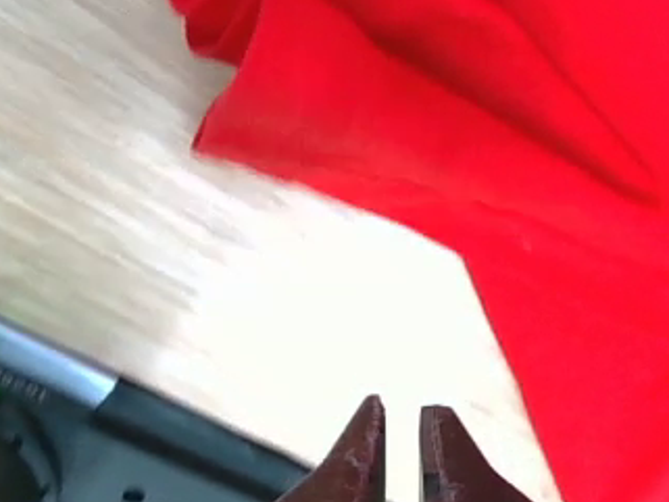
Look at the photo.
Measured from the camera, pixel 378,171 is 7.6 in away.
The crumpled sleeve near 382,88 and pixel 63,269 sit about 3.7 in from each other.
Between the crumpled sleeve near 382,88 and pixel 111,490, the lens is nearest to the crumpled sleeve near 382,88.
